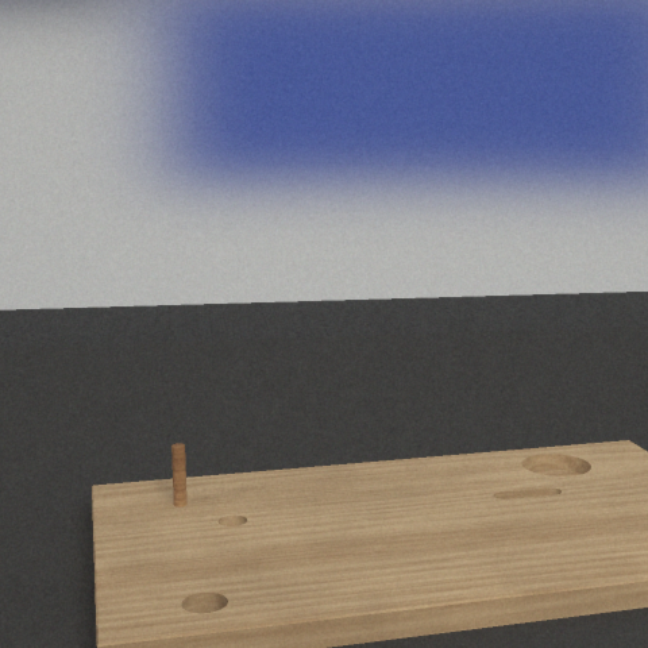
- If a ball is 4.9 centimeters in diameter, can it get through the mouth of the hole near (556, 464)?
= no
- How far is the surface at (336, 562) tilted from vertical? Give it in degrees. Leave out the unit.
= 90
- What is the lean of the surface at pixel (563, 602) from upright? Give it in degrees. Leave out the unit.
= 0
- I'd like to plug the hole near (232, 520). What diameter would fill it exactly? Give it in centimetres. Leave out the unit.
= 0.9
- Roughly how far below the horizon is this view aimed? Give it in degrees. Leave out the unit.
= 12
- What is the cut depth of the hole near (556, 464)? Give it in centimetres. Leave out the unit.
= 0.6
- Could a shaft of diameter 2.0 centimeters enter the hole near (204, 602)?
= no
